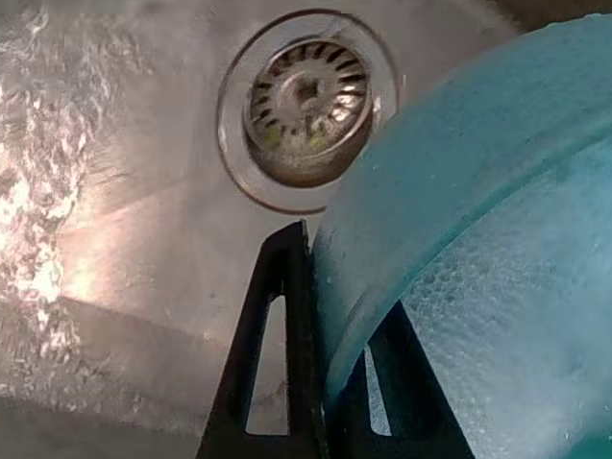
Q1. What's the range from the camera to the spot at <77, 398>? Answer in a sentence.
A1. The estimated depth of the spot at <77, 398> from the camera is 342 mm.

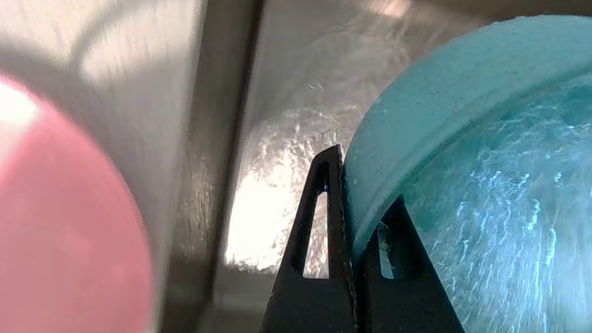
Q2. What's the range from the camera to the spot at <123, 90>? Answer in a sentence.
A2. The estimated depth of the spot at <123, 90> from the camera is 206 mm.

